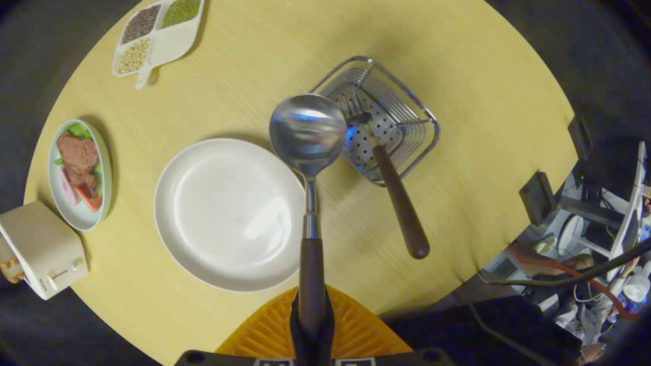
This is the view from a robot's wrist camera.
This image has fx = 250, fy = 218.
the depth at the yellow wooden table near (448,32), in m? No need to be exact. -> About 0.25 m
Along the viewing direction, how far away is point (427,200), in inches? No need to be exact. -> About 11 in
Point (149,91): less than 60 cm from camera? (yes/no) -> Yes
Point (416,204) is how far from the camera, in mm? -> About 282 mm
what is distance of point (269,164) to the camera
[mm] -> About 262 mm
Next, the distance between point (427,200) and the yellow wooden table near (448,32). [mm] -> About 262 mm
